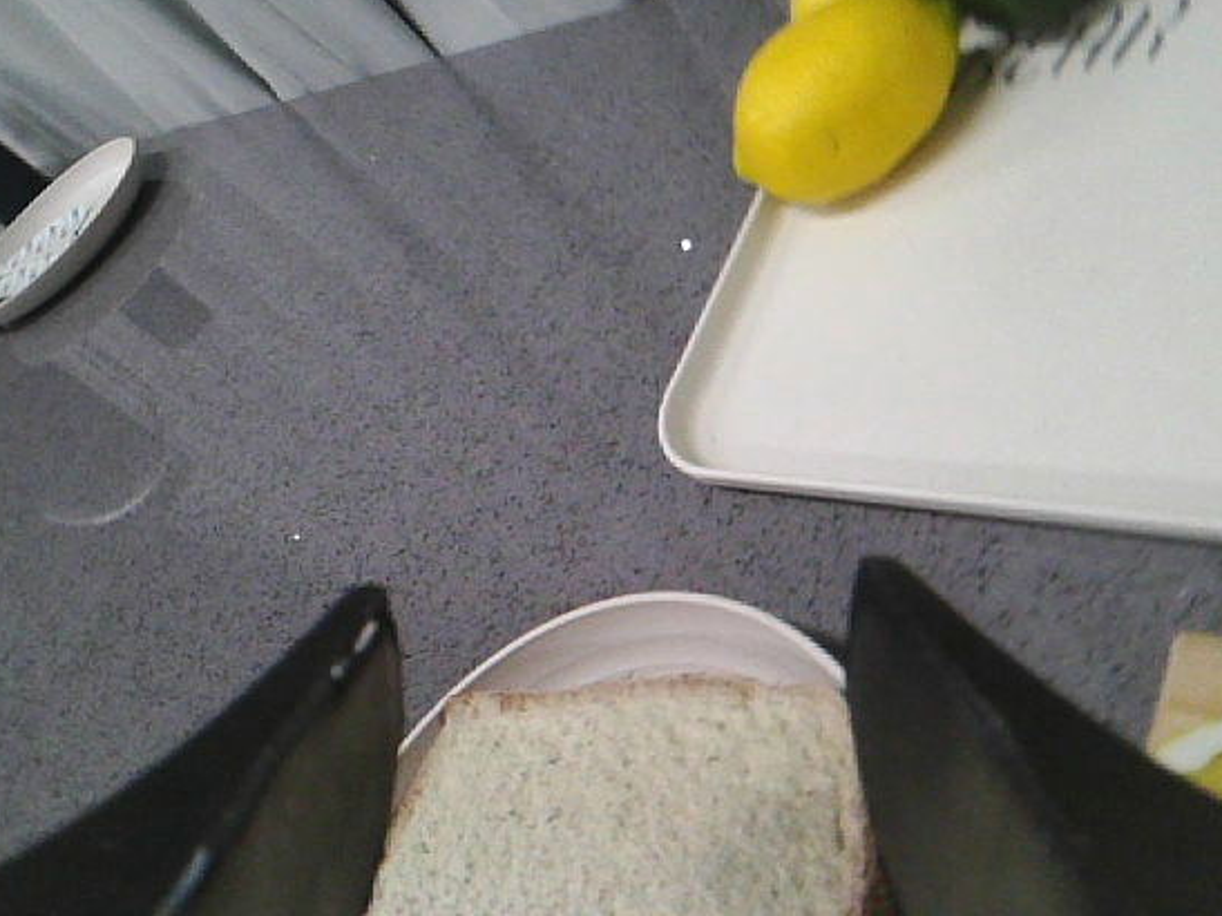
Query: How far off is the lemon seen at (847, 83) from whoever took this picture?
Result: ~0.386 m
Query: whats closer to the camera the white tray seen at (1071, 322) or the bread
Result: The bread
Query: Is the lemon seen at (847, 83)'s width bigger than 0.2 m?
Result: No
Query: What's the 3D distance the lemon seen at (847, 83) to the bread seen at (664, 794)?
Result: ~0.244 m
